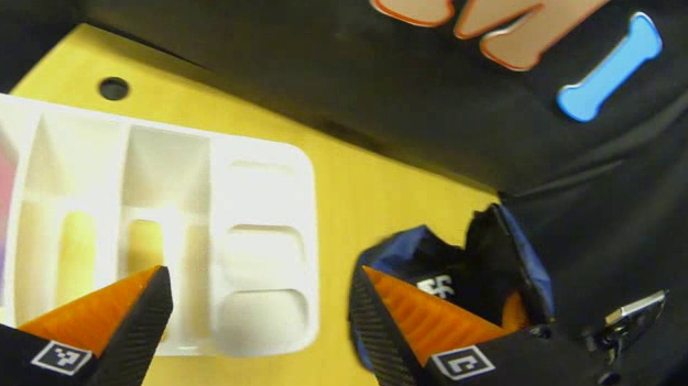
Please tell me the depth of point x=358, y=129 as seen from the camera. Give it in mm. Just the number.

653

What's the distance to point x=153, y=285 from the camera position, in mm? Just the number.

122

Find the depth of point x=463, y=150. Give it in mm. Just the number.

726

